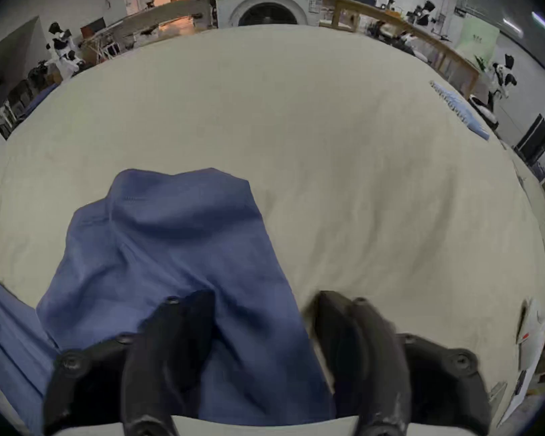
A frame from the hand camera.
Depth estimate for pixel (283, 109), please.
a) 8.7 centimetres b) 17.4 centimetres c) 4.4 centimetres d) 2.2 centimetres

b

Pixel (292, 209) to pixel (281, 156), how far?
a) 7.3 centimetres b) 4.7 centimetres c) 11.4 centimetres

b

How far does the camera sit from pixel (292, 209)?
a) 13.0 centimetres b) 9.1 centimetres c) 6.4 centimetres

a

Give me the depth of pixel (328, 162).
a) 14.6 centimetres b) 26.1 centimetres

a

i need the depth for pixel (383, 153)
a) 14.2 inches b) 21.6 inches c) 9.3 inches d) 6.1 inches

d

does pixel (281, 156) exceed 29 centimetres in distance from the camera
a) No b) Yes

a

